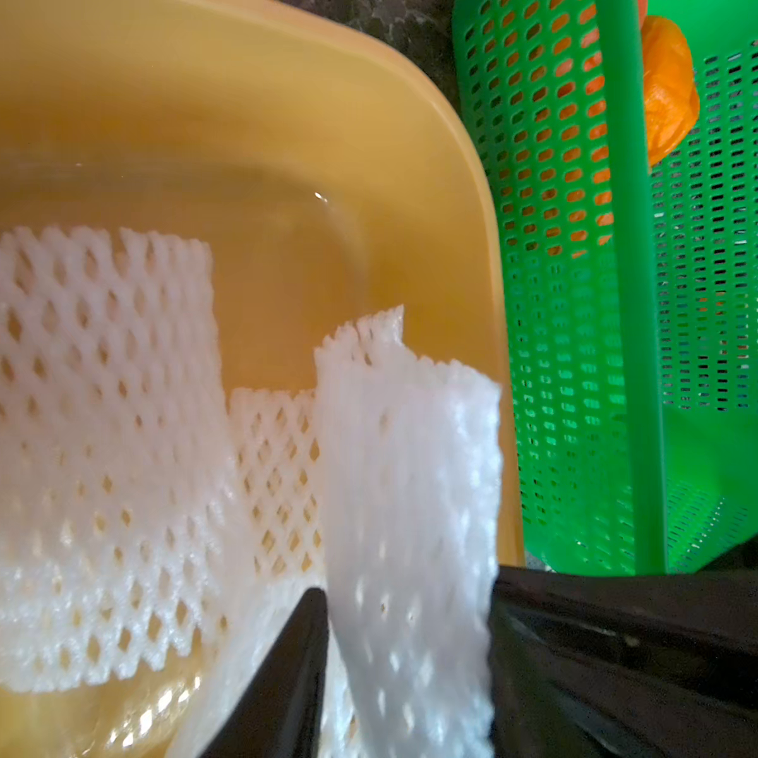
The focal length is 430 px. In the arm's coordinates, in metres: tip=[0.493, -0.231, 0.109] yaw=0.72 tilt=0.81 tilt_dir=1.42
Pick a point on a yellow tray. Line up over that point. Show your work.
Yellow tray: pixel (250, 83)
Going straight down, the gripper lands at: (394, 608)
Gap right in the picture: about -0.021 m
Gap up in the picture: about 0.119 m
Picture right, in the arm's axes = (cos(yaw), sin(yaw)) = (cos(0.72), sin(0.72)) = (0.752, 0.659)
Picture up, in the arm's axes = (-sin(yaw), cos(yaw)) = (-0.659, 0.752)
Move = gap right * picture right + gap up * picture up = -0.021 * (0.752, 0.659) + 0.119 * (-0.659, 0.752) = (-0.094, 0.076) m
Goal = tip + move = (0.493, -0.231) + (-0.094, 0.076) = (0.399, -0.155) m
Distance to move = sqrt((-0.094)^2 + 0.076^2) = 0.121 m
Already lined up (within 0.02 m)? 0.121 >= 0.02, so no
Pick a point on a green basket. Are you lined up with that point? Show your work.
Green basket: pixel (676, 333)
Going straight down, the gripper lands at: (394, 608)
Gap right in the picture: about 0.330 m
Gap up in the picture: about 0.079 m
Picture right, in the arm's axes = (cos(yaw), sin(yaw)) = (cos(0.72), sin(0.72)) = (0.752, 0.659)
Picture up, in the arm's axes = (-sin(yaw), cos(yaw)) = (-0.659, 0.752)
Move = gap right * picture right + gap up * picture up = 0.330 * (0.752, 0.659) + 0.079 * (-0.659, 0.752) = (0.196, 0.277) m
Goal = tip + move = (0.493, -0.231) + (0.196, 0.277) = (0.689, 0.046) m
Distance to move = sqrt(0.196^2 + 0.277^2) = 0.339 m
Lined up (within 0.02 m)? 0.339 >= 0.02, so no
